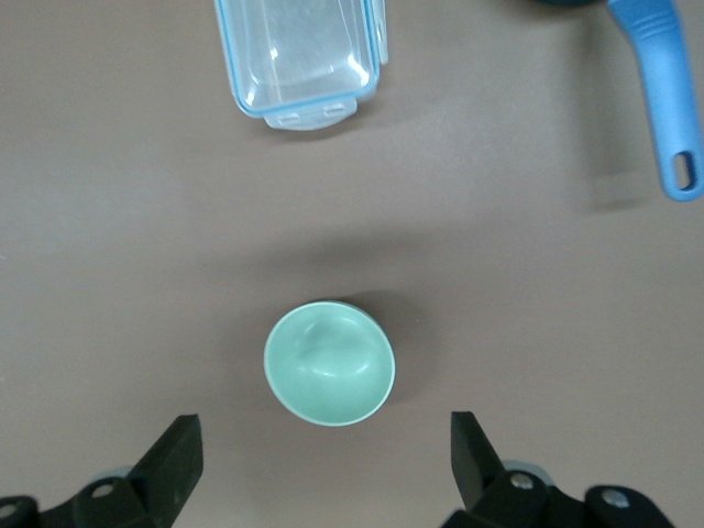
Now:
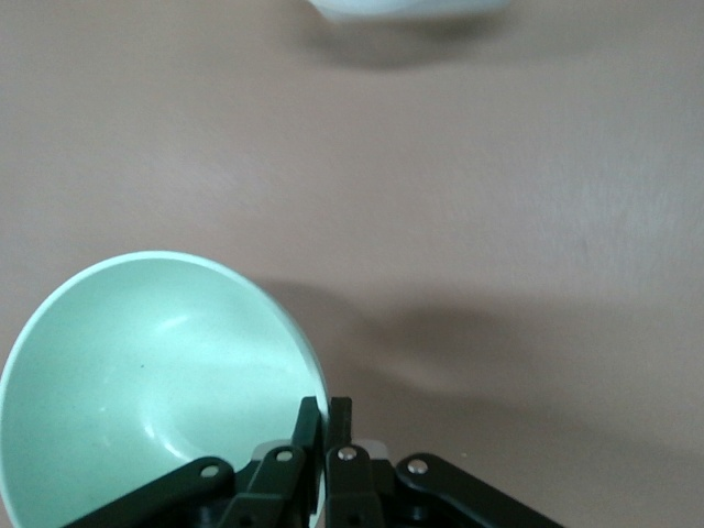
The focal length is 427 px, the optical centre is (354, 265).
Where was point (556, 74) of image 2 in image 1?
[407, 128]
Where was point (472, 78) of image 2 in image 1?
[368, 137]
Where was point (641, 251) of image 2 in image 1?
[466, 202]
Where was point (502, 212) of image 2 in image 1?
[402, 201]
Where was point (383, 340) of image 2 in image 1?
[363, 281]
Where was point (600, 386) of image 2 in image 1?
[467, 267]
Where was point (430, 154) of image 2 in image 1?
[358, 180]
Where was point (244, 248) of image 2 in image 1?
[266, 257]
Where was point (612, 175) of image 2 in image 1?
[445, 171]
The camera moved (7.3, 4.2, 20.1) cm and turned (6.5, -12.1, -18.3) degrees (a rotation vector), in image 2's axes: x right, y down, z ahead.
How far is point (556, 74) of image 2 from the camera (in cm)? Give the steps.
In image 1: (407, 128)
Lens distortion: small
With the camera's turn undone = (407, 128) rotated by (-6.5, 12.1, 18.3) degrees = (533, 211)
Shift in y = 211 - 74 = 137 px
Pixels from centre = 211 - 265 = -54 px
Depth = (focal length * move down - pixels from centre * move ahead) / shift = (427 * 4.2 - (-54) * 20.1) / 137 = (1793.4 - (-1085.4)) / 137 = 2878.8 / 137 = 21.0 cm
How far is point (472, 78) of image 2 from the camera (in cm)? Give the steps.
In image 1: (368, 137)
Lens distortion: small
With the camera's turn undone = (368, 137) rotated by (-6.5, 12.1, 18.3) degrees = (490, 209)
Shift in y = 209 - 78 = 131 px
Pixels from centre = 209 - 265 = -56 px
Depth = (focal length * move down - pixels from centre * move ahead) / shift = (427 * 4.2 - (-56) * 20.1) / 131 = (1793.4 - (-1125.6)) / 131 = 2919 / 131 = 22.3 cm
